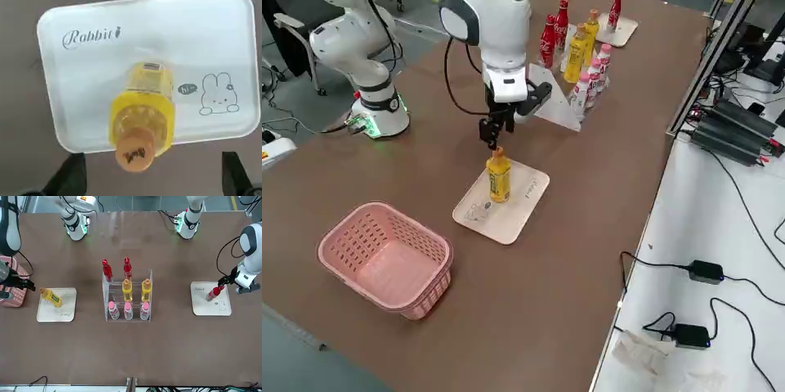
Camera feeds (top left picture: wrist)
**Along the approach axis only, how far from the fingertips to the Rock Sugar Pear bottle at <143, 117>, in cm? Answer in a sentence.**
The forward offset of the Rock Sugar Pear bottle at <143, 117> from the gripper's fingertips along the gripper's axis is 8.9 centimeters.

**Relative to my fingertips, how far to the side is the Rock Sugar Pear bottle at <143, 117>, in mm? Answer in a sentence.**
The TCP must translate sideways to align with the Rock Sugar Pear bottle at <143, 117>, by 16 millimeters to the left.

